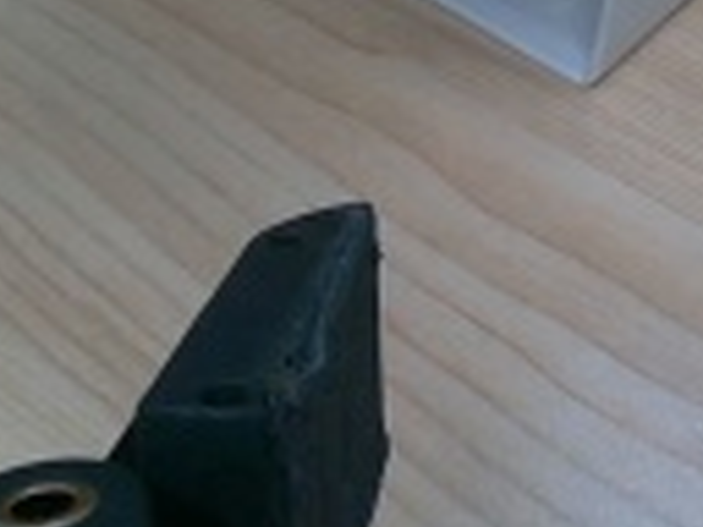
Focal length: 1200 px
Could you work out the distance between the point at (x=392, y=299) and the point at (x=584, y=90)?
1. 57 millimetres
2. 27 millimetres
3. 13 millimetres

1

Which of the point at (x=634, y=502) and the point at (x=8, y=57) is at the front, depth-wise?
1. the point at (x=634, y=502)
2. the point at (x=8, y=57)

1

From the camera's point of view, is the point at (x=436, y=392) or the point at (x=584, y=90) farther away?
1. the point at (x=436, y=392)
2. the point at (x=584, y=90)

2

